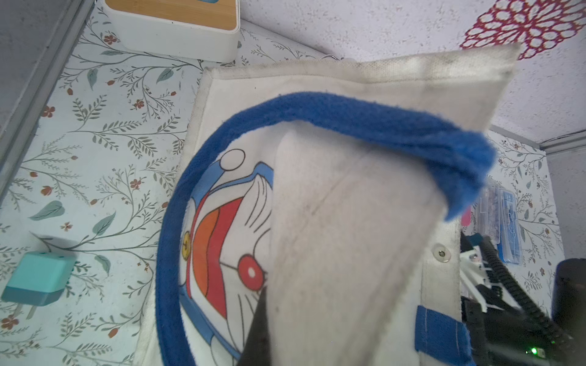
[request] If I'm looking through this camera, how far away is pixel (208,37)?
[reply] Maybe 30.7 cm.
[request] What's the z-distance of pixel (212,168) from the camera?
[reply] About 15.5 cm.
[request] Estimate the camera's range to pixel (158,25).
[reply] The camera is 28.4 cm from pixel (158,25).
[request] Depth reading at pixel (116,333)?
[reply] That's 24.6 cm.
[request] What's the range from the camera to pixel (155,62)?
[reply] It's 32.3 cm away.
